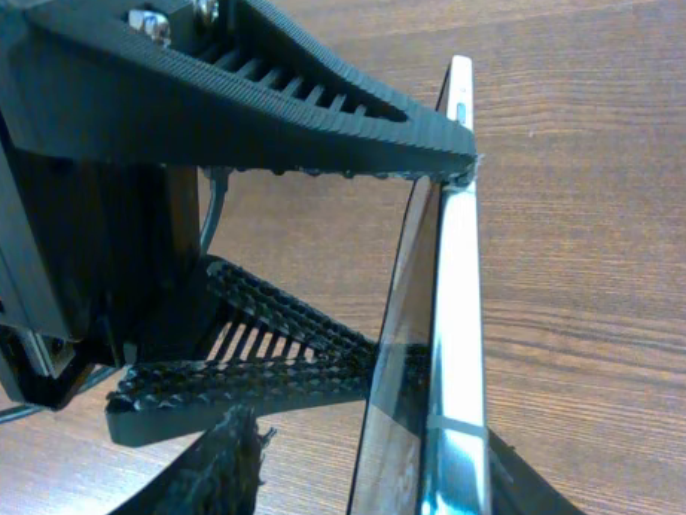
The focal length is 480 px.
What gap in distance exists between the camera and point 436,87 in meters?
0.393

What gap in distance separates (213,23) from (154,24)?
21mm

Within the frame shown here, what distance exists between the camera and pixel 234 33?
4.21 inches

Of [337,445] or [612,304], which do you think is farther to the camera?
[337,445]

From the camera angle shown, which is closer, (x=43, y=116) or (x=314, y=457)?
(x=43, y=116)

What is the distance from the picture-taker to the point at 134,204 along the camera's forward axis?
5.27 inches

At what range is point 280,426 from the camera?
0.342 metres

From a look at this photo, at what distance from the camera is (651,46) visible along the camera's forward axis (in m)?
0.335

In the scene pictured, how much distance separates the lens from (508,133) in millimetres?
354

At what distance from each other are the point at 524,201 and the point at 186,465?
309 millimetres

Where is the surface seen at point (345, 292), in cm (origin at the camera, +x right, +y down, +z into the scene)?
(0.3, 2.6, 35.9)

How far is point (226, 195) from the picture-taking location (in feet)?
1.435

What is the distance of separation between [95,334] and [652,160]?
33.3 centimetres

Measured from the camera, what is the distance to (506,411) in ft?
0.952

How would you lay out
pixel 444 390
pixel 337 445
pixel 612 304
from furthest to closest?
pixel 337 445, pixel 612 304, pixel 444 390

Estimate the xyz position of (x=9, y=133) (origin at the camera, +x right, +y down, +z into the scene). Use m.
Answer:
(-0.053, -0.020, 0.078)

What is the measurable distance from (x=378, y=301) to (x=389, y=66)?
21.2 cm

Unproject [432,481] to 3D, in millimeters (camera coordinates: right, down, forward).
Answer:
(11, 27, 58)

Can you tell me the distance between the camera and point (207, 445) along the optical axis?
0.245ft

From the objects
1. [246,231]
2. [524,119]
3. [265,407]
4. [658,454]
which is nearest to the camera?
[265,407]

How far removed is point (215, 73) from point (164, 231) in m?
0.077

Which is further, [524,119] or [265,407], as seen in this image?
[524,119]

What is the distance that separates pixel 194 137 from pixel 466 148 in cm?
5.0
